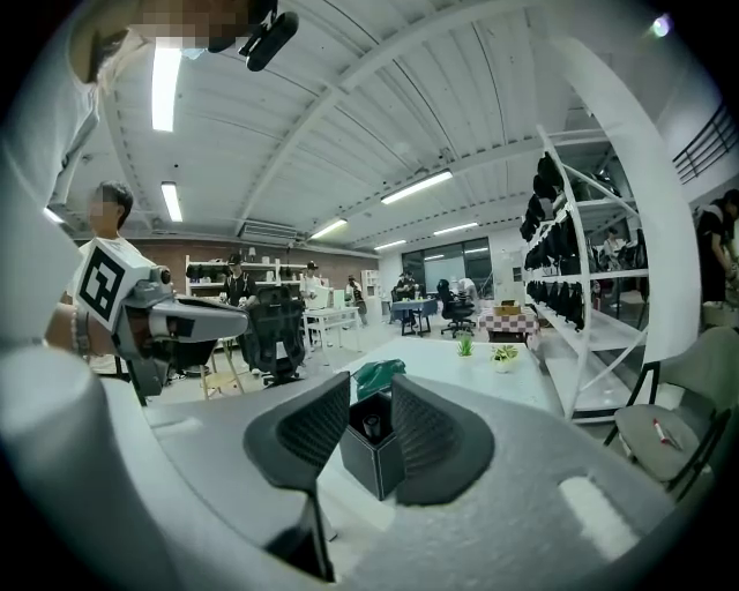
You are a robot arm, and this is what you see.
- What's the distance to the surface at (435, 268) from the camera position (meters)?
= 4.851
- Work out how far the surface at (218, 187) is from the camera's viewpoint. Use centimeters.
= 201.1
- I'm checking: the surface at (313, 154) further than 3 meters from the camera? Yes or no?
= No.
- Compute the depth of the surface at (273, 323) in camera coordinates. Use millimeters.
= 1459
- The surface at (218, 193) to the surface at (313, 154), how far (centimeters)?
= 182.1
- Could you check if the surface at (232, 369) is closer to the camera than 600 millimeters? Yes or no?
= No.
